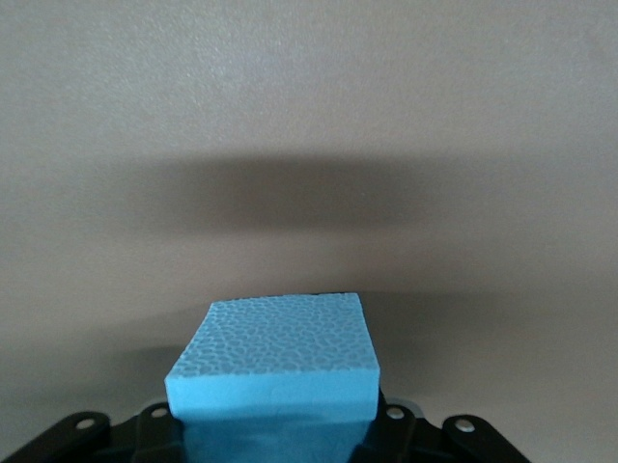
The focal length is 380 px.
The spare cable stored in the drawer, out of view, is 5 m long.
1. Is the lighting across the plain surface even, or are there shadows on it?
The lighting is uneven, with soft dark shadows falling across the surface.
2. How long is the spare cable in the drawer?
The spare cable is 5 m long.
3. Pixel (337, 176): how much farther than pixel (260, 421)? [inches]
1.6
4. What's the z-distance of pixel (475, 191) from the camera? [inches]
6.0
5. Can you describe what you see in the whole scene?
A blue block with a pebbled top face sticks up from the bottom of the view, between black parts with round fasteners that look like part of the gripper. Behind it is a plain greyish-beige surface with soft shadows and nothing else on it.
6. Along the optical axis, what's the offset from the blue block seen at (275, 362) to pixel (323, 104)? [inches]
1.2
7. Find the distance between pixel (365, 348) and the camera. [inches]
4.5
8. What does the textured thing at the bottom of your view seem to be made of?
It looks like it's made of foam or a similar soft, rubbery material.
